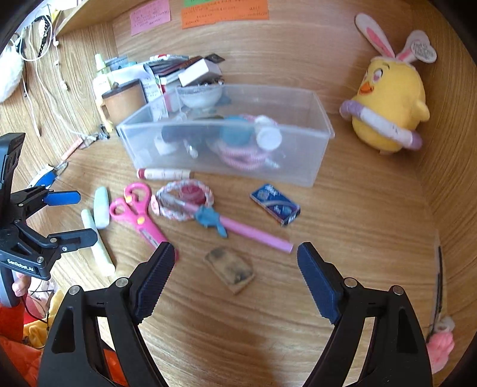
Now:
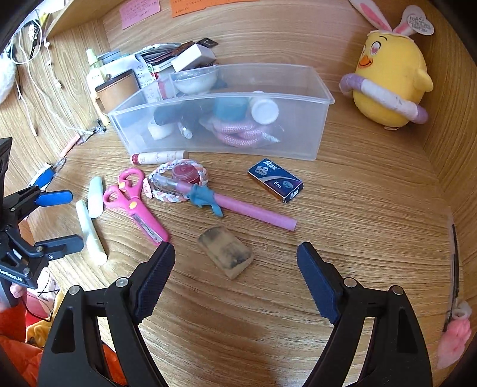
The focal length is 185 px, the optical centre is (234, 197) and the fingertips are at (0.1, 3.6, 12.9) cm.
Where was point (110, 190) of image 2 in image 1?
[116, 203]
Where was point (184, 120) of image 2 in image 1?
[191, 140]
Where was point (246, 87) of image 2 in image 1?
[250, 107]
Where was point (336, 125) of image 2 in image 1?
[334, 150]
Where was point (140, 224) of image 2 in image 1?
[147, 239]
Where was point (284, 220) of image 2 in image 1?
[283, 242]
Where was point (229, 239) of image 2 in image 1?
[232, 258]
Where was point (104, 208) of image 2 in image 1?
[110, 219]
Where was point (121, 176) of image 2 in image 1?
[127, 189]
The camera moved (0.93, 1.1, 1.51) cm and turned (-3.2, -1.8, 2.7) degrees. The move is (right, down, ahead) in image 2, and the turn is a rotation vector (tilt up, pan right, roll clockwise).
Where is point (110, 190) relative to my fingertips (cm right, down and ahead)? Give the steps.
Same point in image 1: (116, 203)
Lens distortion: too large to triangulate
Depth by eye ≈ 19.0 cm
Right of the camera ≈ -15.3 cm
Down from the camera ≈ -0.8 cm
From the fingertips = (right, down, depth) - fingertips = (-15.3, -0.8, 19.0) - (0.1, 3.6, 12.9) = (-15.4, -4.4, 6.1) cm
Is that point where the fingertips would close? no
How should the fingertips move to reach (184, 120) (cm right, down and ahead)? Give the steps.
Same point in image 1: (191, 140)
Lens distortion: too large to triangulate
Depth by eye ≈ 17.7 cm
Right of the camera ≈ -5.3 cm
Down from the camera ≈ -8.1 cm
From the fingertips = (right, down, depth) - fingertips = (-5.3, -8.1, 17.7) - (0.1, 3.6, 12.9) = (-5.4, -11.7, 4.8) cm
Is that point where the fingertips would close? no
